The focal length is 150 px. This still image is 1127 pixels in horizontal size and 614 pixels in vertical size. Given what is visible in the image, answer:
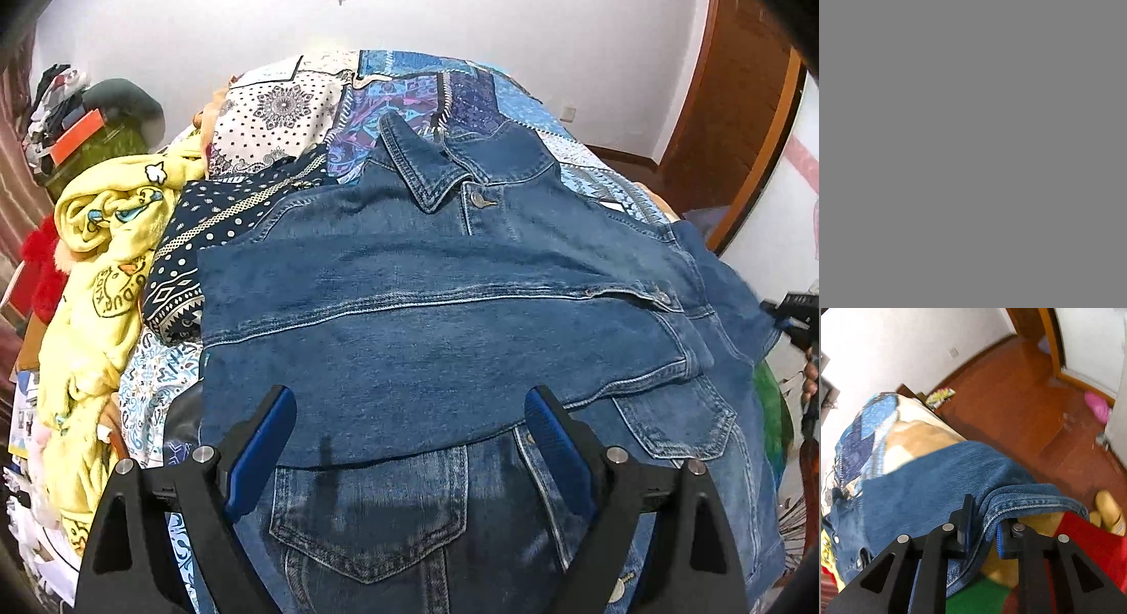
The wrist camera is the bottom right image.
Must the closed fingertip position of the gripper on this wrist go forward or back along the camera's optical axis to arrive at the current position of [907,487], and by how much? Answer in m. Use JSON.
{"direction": "forward", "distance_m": 0.048}

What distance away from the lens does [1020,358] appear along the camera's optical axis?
1071mm

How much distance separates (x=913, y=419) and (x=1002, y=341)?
179.1 centimetres

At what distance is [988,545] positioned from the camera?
0.272 feet

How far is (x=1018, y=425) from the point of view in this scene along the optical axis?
79.0 cm

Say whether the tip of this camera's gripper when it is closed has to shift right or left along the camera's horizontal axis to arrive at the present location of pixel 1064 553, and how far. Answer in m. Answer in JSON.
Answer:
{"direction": "right", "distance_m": 0.035}

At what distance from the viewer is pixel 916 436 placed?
0.256m

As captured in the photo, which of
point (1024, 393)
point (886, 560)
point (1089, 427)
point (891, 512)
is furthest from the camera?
point (1024, 393)

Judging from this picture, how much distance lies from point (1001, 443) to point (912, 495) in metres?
0.685

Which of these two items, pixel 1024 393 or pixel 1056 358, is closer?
pixel 1056 358

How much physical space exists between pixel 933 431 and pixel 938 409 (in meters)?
1.086

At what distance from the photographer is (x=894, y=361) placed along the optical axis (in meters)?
0.959

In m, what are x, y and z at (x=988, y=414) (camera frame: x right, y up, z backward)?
(0.094, 0.306, -0.930)

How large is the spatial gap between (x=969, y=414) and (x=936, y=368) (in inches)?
29.92

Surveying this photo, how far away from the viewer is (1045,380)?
83.2cm

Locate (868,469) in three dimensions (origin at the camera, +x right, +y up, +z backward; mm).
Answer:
(-249, -19, -276)

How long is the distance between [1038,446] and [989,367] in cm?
99.8

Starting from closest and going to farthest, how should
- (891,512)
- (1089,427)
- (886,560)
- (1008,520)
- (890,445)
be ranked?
(886,560)
(1008,520)
(891,512)
(890,445)
(1089,427)

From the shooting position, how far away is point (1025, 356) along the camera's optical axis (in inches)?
41.66

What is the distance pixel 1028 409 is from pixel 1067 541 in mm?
875

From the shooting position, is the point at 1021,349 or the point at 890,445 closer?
the point at 890,445

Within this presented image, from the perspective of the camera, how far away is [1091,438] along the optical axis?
550 mm

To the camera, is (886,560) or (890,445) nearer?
(886,560)

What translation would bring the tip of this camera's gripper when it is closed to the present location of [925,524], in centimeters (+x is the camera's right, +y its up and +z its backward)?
(-6.0, -2.9, -1.3)

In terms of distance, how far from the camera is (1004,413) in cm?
87.5

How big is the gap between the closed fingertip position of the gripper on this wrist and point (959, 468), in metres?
0.049

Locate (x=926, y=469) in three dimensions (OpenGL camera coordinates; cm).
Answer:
(-6.1, -1.1, -17.8)
